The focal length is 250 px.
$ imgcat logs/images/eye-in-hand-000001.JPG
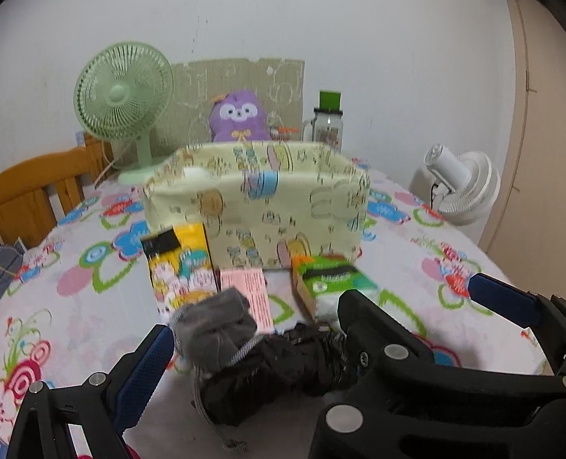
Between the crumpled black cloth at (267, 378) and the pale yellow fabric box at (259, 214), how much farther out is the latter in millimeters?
90 mm.
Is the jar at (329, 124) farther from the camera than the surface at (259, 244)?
Yes.
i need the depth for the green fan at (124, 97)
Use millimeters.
349 mm.
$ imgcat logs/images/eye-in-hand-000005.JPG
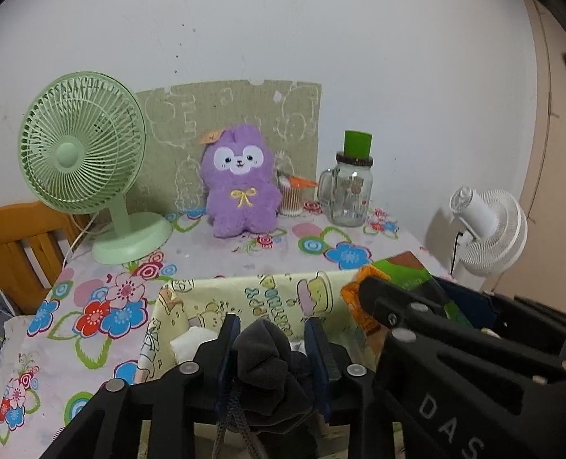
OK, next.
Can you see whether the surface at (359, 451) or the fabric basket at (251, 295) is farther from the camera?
The fabric basket at (251, 295).
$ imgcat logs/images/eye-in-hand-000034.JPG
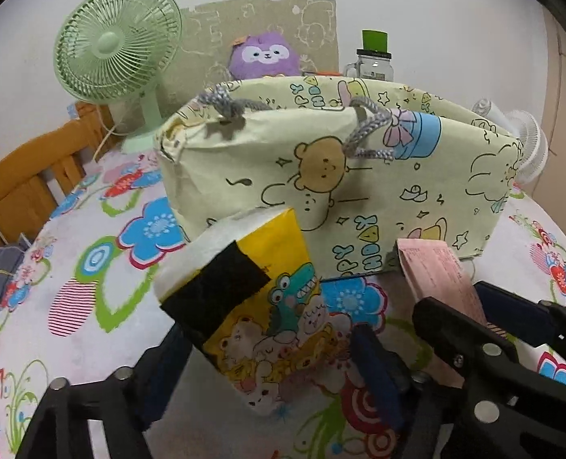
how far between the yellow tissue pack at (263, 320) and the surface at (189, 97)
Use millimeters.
579 mm.
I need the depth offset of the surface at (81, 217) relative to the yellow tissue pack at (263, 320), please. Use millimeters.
153 mm.
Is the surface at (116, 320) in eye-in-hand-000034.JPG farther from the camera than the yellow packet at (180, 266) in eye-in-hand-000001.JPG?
No.
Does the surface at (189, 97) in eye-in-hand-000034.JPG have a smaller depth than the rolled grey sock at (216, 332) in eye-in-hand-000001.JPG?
No.
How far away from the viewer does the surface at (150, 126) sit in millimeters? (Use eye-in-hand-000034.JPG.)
401 mm.
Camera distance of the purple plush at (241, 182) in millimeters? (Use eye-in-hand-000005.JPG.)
422 mm.
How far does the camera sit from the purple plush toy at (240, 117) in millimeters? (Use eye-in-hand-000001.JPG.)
541 mm.
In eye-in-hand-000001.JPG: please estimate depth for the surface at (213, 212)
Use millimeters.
195 mm.
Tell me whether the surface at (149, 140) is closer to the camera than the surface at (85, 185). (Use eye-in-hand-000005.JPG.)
No.
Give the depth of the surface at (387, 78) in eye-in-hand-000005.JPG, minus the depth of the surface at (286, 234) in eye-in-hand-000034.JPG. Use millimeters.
411 mm.
